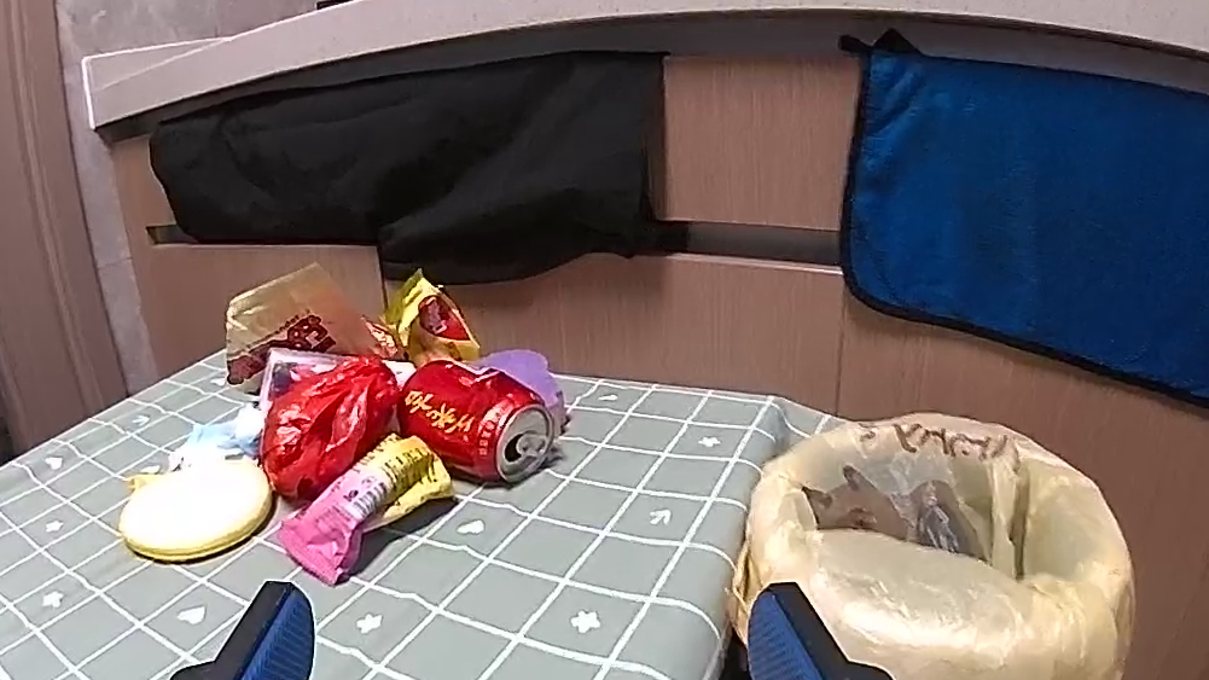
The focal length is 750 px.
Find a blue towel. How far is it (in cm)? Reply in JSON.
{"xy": [1079, 230], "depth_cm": 38.9}
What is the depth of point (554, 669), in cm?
32.2
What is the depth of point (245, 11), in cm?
104.4
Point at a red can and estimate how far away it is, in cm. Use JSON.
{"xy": [477, 435], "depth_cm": 45.9}
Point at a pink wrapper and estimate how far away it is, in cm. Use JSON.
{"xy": [342, 526], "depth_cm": 39.6}
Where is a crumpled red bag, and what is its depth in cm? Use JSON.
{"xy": [324, 423], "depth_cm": 44.5}
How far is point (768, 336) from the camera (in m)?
0.548
